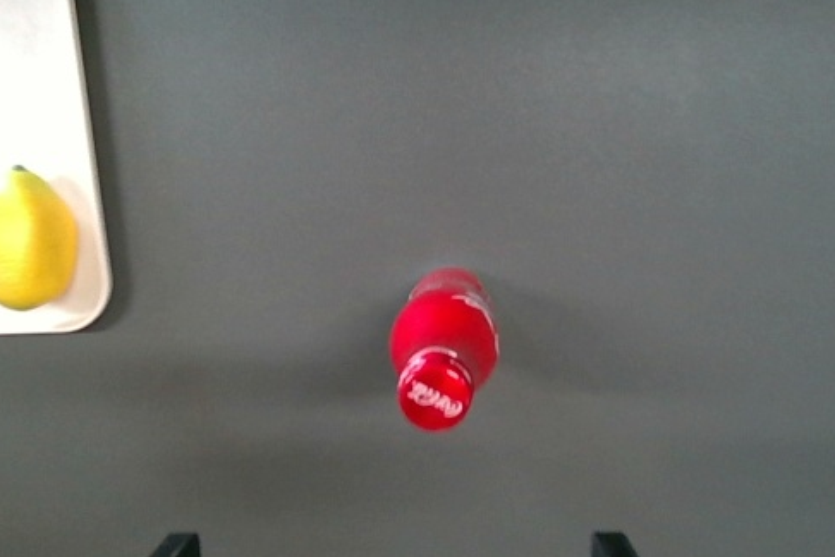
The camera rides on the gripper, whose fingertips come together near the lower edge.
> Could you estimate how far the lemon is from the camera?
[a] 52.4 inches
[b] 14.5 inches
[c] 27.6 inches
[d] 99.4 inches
[b]
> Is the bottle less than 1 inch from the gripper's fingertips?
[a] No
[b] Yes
[a]
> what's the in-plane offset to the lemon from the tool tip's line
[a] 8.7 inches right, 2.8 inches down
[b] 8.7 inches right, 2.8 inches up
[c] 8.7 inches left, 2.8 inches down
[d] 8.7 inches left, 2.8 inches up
[d]
